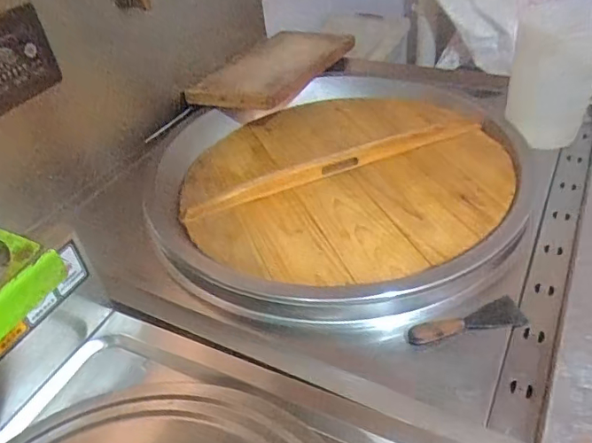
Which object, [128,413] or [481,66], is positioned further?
[481,66]

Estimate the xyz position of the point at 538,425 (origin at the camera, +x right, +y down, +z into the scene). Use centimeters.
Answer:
(31.3, 26.4, 65.9)

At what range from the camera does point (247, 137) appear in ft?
4.146

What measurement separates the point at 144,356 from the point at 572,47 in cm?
99.3

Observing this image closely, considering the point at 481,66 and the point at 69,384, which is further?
the point at 481,66

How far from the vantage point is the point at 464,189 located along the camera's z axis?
0.993 m

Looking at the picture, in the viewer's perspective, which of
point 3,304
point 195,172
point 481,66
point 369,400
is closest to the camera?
point 3,304

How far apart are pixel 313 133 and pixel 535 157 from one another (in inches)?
20.11

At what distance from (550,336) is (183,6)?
119.4cm

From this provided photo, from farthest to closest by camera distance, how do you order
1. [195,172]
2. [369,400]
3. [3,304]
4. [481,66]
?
1. [481,66]
2. [195,172]
3. [369,400]
4. [3,304]

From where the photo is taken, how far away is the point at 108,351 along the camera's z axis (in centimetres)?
74.4

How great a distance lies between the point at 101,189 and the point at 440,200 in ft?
2.366

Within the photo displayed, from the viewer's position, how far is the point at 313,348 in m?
0.777

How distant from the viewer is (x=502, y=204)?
3.177 ft

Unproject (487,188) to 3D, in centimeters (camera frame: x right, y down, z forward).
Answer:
(37.3, -6.5, 99.3)

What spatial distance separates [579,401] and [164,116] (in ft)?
3.694

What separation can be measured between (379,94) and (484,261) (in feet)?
2.146

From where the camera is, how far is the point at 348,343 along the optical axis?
79.4cm

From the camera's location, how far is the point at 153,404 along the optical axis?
1.986 ft

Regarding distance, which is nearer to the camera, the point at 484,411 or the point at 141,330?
the point at 484,411

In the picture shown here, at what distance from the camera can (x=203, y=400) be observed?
60.9 centimetres

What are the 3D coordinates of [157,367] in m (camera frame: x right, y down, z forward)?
(-0.195, 0.205, 0.718)

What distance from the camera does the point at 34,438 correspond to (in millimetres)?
594
